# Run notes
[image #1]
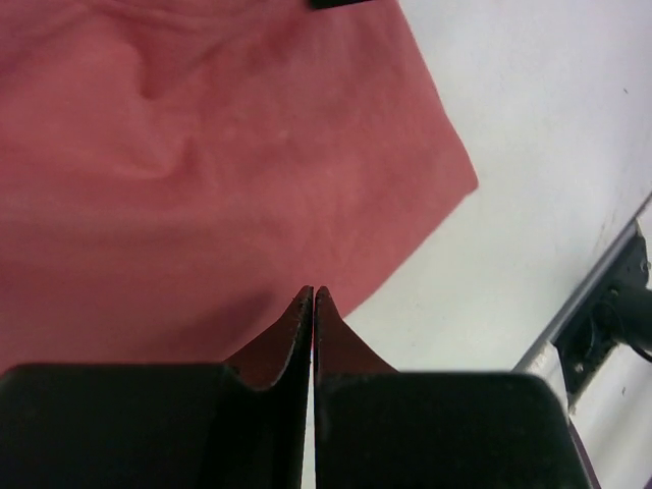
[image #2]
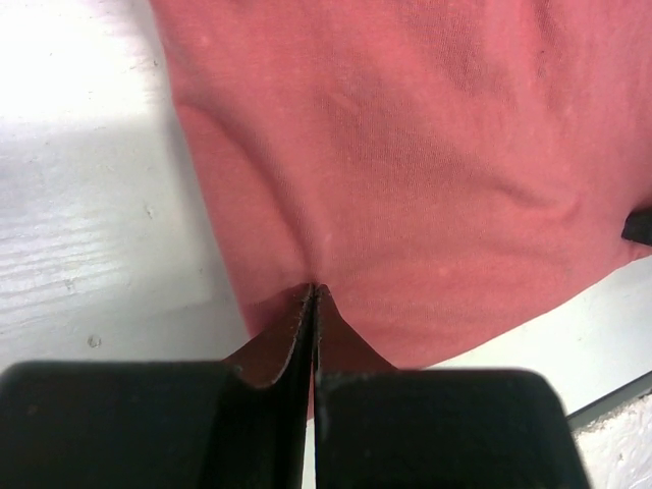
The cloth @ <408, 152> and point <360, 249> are 4.1 centimeters apart.
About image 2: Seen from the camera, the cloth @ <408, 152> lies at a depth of 15.1 centimeters.
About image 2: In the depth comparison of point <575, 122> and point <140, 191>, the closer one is point <140, 191>.
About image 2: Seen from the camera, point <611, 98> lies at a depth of 18.7 centimeters.
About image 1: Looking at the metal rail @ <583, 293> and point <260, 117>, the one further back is the metal rail @ <583, 293>.
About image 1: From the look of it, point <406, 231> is 24.1 centimeters from the camera.
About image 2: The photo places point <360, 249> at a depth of 15.5 centimeters.
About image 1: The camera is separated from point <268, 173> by 17.1 centimeters.
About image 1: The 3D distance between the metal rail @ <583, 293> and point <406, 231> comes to 27.6 centimeters.
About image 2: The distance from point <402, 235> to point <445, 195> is 2.5 centimeters.
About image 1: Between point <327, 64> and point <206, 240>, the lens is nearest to point <206, 240>.
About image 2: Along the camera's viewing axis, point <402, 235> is 16.1 centimeters out.
